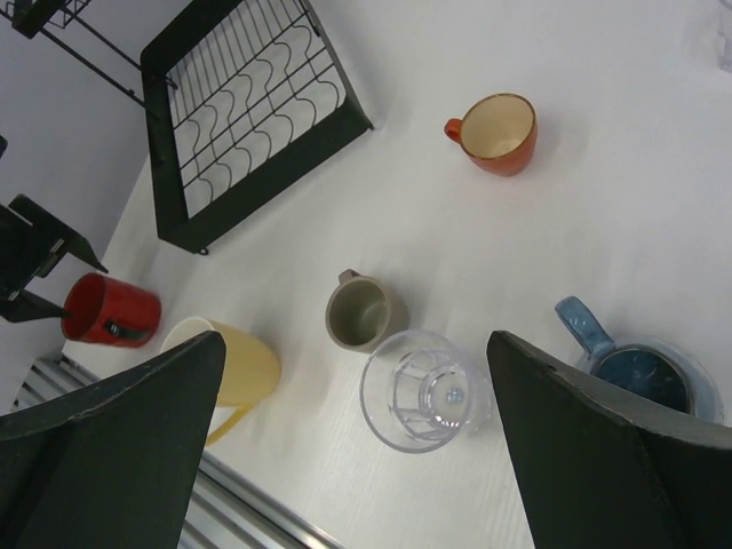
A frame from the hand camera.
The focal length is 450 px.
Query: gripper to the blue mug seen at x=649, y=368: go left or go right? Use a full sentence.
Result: The lateral correction needed for the blue mug seen at x=649, y=368 is to the right.
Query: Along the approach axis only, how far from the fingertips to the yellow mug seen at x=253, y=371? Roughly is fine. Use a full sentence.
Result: The forward offset of the yellow mug seen at x=253, y=371 from the gripper's fingertips along the gripper's axis is 131 millimeters.
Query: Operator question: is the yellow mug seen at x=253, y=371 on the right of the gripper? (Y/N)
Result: N.
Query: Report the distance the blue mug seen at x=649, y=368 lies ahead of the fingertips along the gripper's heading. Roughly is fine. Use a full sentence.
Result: Looking down the gripper's axis, the fingertips are behind the blue mug seen at x=649, y=368 by 46 millimeters.
